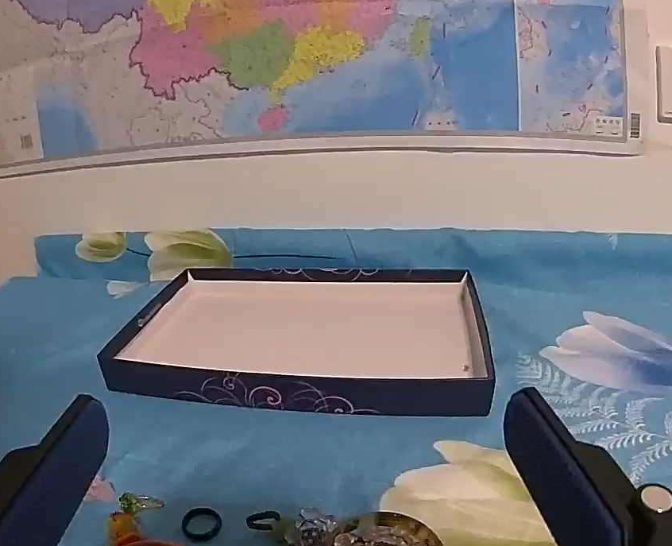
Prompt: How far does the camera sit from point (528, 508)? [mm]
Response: About 235mm

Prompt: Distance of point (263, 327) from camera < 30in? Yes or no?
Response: Yes

